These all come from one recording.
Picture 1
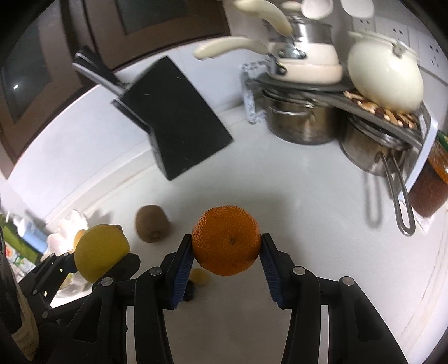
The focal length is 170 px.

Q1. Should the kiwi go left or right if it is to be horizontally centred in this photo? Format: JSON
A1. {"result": "right"}

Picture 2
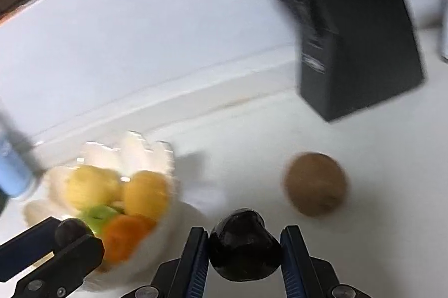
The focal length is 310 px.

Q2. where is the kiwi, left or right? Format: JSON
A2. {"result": "right"}

